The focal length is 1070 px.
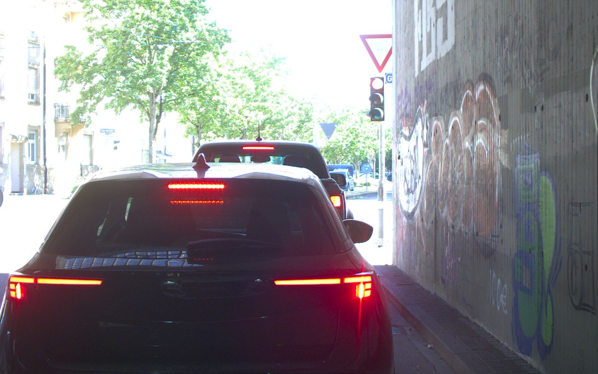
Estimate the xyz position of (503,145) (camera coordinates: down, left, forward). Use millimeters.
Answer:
(-313, -1729, 8939)

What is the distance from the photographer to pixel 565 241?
6951 mm

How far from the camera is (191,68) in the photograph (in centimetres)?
6036

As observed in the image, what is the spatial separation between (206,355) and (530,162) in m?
4.27

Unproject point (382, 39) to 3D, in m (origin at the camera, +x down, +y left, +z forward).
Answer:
(-2.62, -1.57, 19.62)

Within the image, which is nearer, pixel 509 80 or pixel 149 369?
pixel 149 369

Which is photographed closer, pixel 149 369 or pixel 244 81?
pixel 149 369

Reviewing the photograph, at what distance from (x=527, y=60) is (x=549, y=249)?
1.52 meters

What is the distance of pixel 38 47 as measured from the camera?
5864 cm

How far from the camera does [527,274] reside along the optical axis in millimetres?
7996

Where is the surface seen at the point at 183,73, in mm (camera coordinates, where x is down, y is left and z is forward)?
(-5813, 6036, 56693)

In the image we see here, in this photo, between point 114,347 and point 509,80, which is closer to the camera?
point 114,347

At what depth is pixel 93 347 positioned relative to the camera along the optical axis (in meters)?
4.41

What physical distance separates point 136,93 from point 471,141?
49.5 m

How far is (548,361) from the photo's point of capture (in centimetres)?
734

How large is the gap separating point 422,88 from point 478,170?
151 inches

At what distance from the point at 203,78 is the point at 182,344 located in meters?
56.3

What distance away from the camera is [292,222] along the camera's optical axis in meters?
4.71

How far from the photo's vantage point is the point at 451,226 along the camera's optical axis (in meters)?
11.5

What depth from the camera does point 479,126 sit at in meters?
9.89

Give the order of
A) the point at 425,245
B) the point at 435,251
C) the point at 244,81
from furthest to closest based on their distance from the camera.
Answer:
1. the point at 244,81
2. the point at 425,245
3. the point at 435,251

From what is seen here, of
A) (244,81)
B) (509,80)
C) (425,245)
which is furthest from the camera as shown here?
(244,81)

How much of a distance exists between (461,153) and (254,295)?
269 inches
